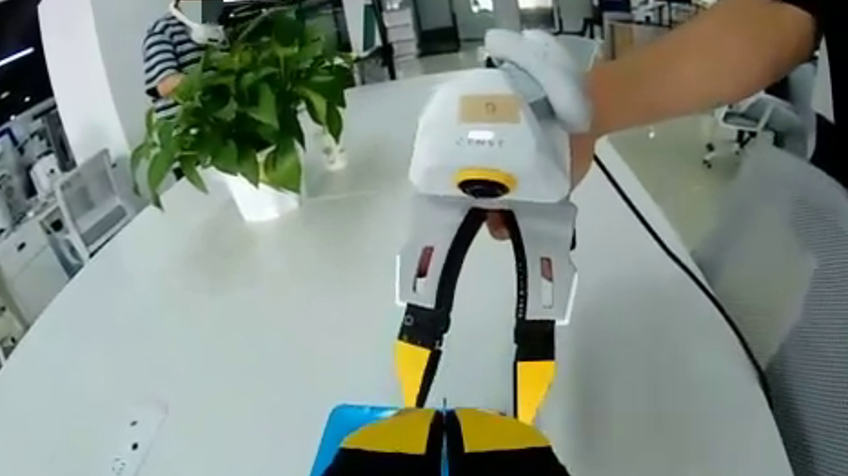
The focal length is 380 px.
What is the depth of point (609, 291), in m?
0.365
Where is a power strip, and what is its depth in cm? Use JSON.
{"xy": [140, 426], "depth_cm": 27.8}
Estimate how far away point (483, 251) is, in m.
0.458
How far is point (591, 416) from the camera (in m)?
0.256
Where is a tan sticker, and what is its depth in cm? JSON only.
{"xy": [476, 108], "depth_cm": 15.0}
